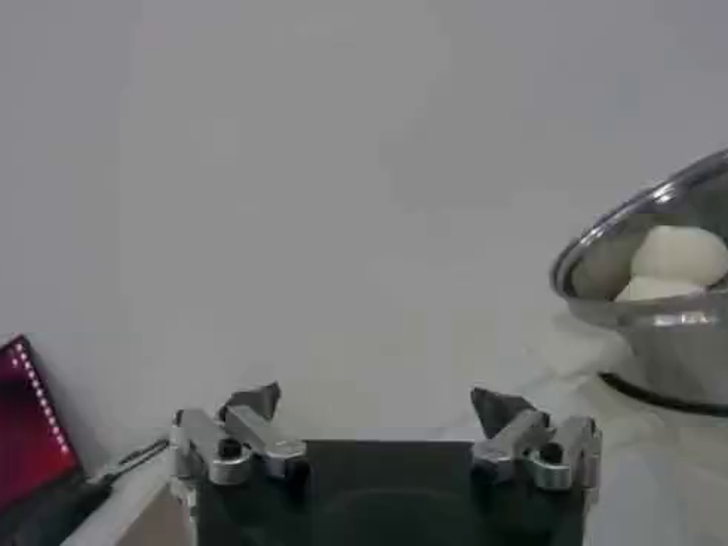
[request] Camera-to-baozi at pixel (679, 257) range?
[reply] 15.6 inches
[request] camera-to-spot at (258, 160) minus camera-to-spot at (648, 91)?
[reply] 3.8 inches
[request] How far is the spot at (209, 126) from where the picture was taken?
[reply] 28.3 inches
